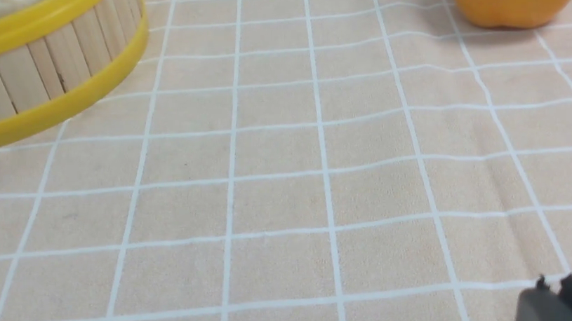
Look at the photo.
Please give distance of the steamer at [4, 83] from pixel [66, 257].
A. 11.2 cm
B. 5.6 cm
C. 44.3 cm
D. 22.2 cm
A. 11.2 cm
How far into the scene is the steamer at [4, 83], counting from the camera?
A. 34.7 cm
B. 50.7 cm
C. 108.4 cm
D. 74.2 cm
A. 34.7 cm
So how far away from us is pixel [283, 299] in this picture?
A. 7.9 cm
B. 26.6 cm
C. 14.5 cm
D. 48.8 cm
B. 26.6 cm
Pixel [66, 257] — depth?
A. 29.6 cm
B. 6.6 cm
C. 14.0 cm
A. 29.6 cm
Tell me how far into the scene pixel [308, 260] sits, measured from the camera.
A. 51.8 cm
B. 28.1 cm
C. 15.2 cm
B. 28.1 cm
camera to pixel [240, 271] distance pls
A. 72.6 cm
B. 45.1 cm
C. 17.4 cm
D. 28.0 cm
D. 28.0 cm
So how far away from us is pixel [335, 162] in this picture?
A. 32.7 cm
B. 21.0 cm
A. 32.7 cm
